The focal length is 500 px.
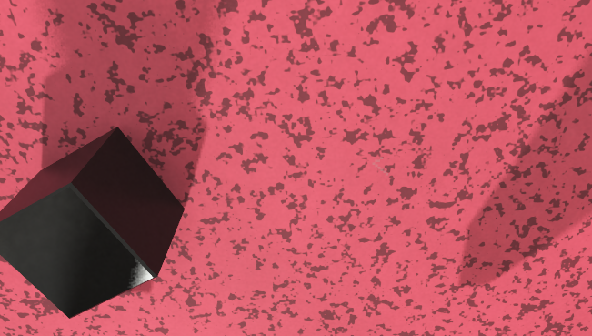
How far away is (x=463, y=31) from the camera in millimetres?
86

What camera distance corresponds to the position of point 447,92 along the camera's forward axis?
9.2 centimetres

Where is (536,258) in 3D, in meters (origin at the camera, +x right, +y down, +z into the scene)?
(0.054, 0.020, 0.110)

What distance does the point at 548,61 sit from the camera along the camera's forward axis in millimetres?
88

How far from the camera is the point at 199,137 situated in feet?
0.321

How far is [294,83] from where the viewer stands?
0.092m

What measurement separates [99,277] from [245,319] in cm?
4.4

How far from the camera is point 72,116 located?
96 millimetres

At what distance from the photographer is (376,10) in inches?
3.35

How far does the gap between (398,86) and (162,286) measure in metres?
0.070

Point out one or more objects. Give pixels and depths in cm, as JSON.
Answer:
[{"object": "block", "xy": [88, 225], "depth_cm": 8.2}]

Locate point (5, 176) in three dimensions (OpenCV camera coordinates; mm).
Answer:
(-58, 2, 103)

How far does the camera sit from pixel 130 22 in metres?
0.087
